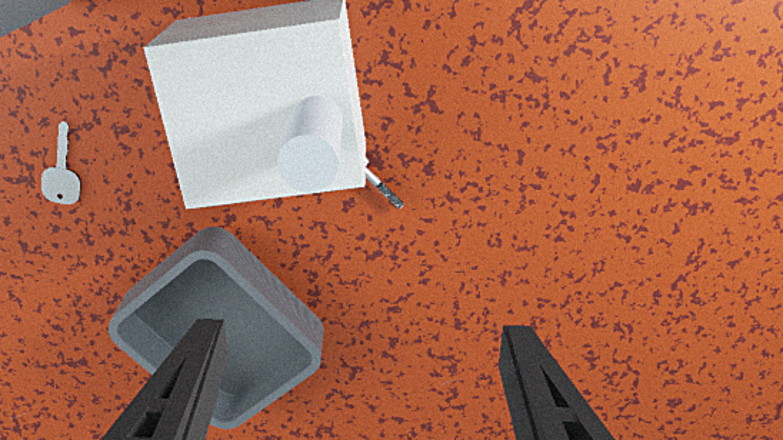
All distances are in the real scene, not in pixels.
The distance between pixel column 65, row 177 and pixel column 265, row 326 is 7 inches.
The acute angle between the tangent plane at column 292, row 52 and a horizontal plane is 0°.
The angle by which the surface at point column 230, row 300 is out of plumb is 90°.
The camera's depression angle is 65°.
